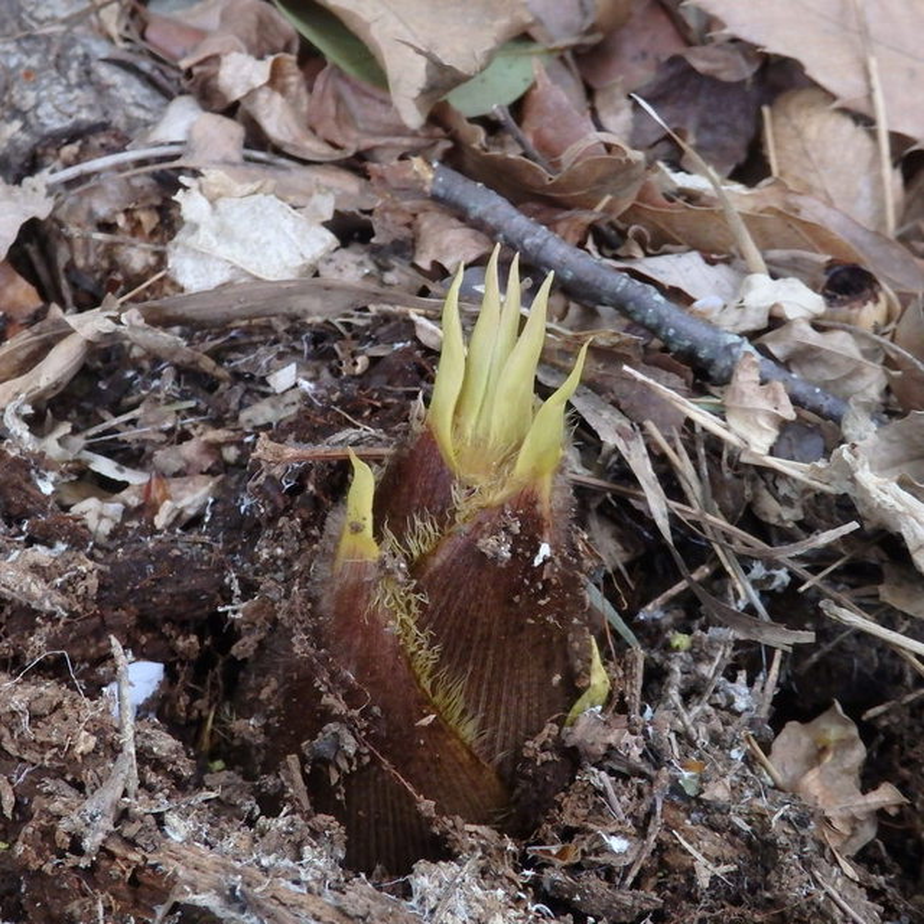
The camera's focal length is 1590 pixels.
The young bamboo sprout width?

5.3 centimeters

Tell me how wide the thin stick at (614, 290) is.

0.9 centimeters

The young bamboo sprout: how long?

12.9 centimeters

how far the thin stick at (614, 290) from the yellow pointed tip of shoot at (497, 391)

9.9 centimeters

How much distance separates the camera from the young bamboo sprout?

32.9 centimeters

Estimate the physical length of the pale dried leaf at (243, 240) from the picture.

4.4 centimeters

